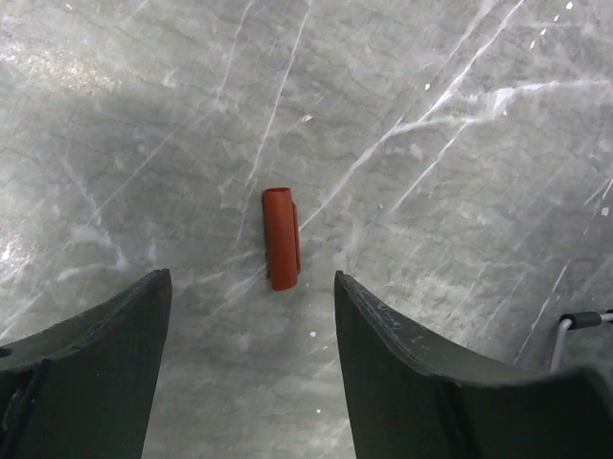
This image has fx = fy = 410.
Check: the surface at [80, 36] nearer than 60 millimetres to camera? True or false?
False.
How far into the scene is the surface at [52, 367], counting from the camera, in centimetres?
6.6 centimetres.
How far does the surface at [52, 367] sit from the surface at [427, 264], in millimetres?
186 millimetres.
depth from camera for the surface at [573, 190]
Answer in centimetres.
25.7 centimetres.
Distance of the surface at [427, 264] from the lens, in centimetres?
21.9 centimetres.
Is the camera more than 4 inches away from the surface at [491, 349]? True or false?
True.
